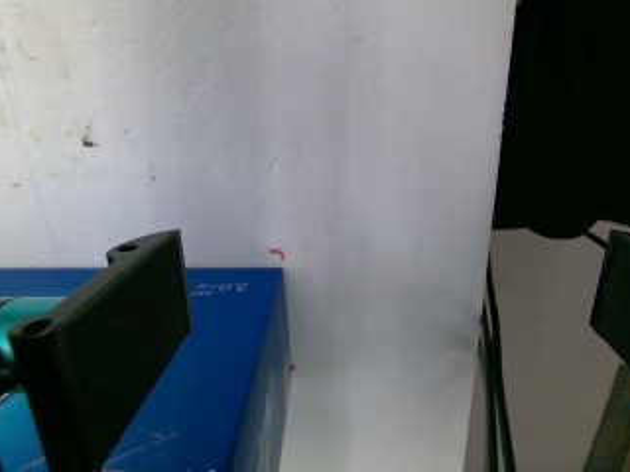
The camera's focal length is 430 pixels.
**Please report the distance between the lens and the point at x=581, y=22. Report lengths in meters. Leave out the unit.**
0.293

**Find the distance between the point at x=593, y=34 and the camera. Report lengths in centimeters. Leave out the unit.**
29.3

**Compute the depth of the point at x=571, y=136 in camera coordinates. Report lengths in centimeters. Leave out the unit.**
32.4

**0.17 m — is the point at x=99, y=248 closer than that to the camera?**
no

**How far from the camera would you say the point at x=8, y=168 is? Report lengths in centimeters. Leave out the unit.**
28.7

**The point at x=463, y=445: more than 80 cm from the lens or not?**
no

